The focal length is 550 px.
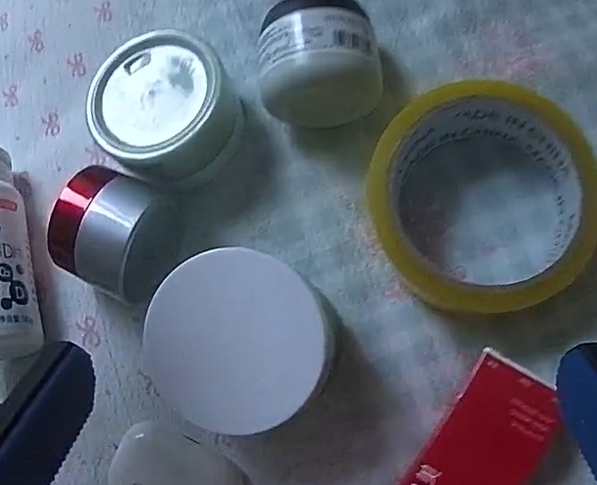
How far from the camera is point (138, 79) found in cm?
24.3

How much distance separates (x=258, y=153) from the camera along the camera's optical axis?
266mm

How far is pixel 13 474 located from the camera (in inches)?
3.08

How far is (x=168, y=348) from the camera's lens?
19.5 centimetres

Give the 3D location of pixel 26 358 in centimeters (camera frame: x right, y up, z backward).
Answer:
(-14.0, -6.2, -25.5)

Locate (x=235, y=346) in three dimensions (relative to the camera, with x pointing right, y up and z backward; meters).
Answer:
(-0.022, -0.037, -0.191)

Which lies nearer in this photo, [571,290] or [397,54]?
[571,290]

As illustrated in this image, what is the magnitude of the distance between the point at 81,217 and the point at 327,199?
0.111 metres

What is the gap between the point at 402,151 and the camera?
0.730 feet

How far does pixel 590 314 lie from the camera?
0.728 ft

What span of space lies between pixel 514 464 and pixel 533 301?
63 millimetres

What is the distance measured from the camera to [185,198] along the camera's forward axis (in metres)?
0.265

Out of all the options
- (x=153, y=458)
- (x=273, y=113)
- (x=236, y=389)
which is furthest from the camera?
(x=273, y=113)

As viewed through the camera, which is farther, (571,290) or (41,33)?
(41,33)

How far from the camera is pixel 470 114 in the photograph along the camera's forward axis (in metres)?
0.229

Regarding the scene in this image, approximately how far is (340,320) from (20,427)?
6.73 inches

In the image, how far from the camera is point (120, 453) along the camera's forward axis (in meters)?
0.228

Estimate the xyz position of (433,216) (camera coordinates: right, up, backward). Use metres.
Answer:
(0.061, 0.012, -0.245)

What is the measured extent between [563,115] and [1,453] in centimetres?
22.4

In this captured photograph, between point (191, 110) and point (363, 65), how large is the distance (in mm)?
78

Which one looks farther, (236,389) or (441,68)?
(441,68)

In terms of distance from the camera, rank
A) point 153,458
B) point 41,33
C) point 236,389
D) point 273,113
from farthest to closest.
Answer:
point 41,33, point 273,113, point 153,458, point 236,389

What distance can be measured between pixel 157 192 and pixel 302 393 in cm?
10.8
